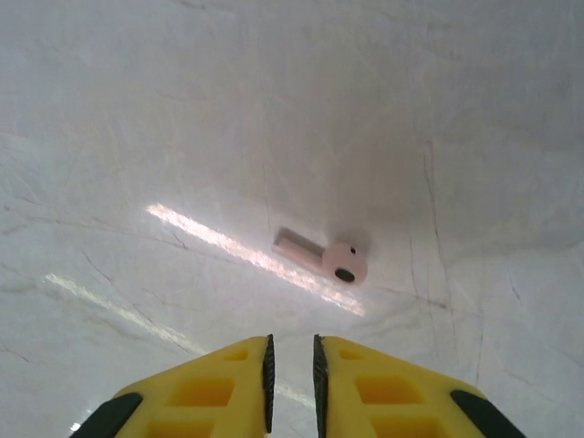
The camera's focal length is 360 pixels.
What is the range offset of the point at (36, 410) behind the point at (468, 300)?
(A) 1.5 in (B) 4.4 in (C) 2.6 in
C
What is the range offset of the point at (347, 224) behind the point at (410, 43)? [inches]
0.9 in
Give me the range from the camera to the point at (254, 39).
(A) 2.7 in (B) 1.1 in (C) 4.1 in (D) 1.8 in
C
Please determine how far apart the point at (254, 39) and the point at (36, 410) are.
(A) 3.0 in (B) 8.4 in (C) 14.0 in (D) 5.0 in
B
Estimate the real-world distance between the point at (410, 43) and the point at (406, 138).
(A) 1.9 in (B) 0.6 in (C) 3.5 in (D) 1.0 in
D
